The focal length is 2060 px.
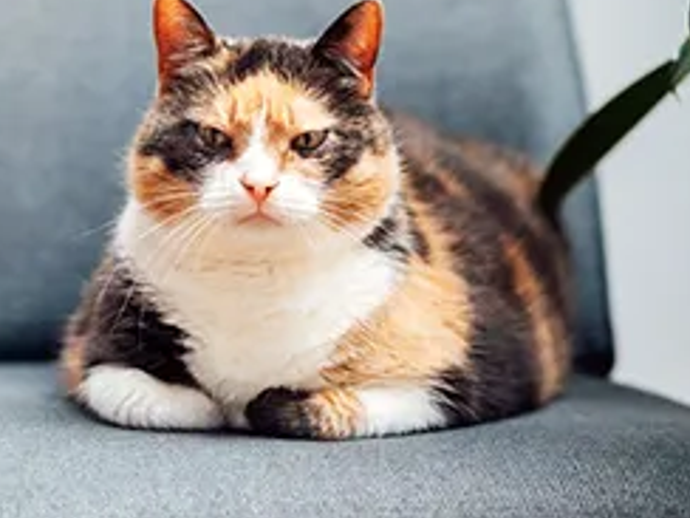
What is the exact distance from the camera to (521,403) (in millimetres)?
1464

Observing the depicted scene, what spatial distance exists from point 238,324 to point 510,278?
0.26m

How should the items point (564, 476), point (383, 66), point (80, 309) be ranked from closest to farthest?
1. point (564, 476)
2. point (80, 309)
3. point (383, 66)

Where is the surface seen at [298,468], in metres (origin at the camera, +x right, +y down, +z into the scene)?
(-0.03, 0.13, 1.25)

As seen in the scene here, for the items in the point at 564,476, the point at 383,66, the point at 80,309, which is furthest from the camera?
the point at 383,66

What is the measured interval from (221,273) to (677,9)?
38.4 inches

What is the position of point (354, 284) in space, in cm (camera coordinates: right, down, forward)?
(1, 2, 142)

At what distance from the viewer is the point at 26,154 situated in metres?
1.78

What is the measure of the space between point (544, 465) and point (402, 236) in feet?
0.81

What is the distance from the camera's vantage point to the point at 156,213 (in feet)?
4.66

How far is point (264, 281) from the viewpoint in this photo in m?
1.41

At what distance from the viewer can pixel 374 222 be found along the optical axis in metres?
1.43

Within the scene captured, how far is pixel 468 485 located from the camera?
4.05 feet

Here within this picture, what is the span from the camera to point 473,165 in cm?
172

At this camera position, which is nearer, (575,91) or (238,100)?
(238,100)

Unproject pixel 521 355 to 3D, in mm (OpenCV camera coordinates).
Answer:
(127, 69, 1482)

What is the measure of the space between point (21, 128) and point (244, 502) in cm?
67

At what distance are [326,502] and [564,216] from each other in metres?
0.69

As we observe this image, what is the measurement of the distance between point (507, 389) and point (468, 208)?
0.71ft

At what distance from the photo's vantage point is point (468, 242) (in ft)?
5.10

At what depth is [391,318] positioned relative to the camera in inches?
55.7

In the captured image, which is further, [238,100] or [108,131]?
[108,131]
